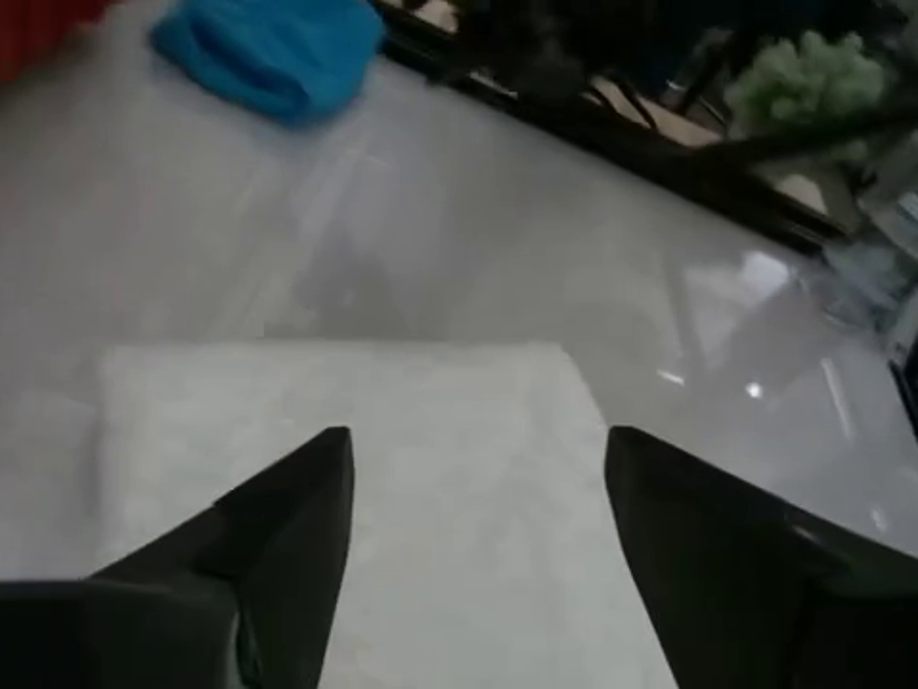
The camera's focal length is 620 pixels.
Query: In order to align with the blue fabric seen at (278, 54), should the arm translate left or right?
Result: left
Query: how far is the blue fabric in front of gripper along the direction its pointing
Answer in inches. Just the number.
Result: 15.9
Query: Tell me whether the blue fabric is above or below the gripper axis in the wrist view, and how far. Answer in inches. Just the number. Count down as positive.
Result: -4.2
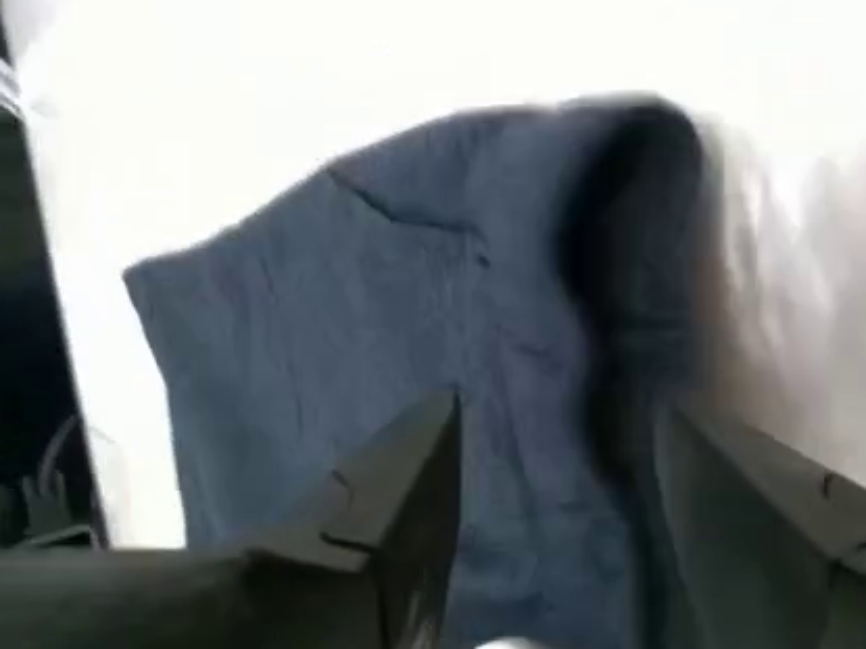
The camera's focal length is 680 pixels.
Query: In order to align with the navy garment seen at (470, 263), should the arm translate left or right?
Result: left
Query: how far is the navy garment in front of gripper along the direction its pointing
Answer in inches. Just the number.
Result: 3.2
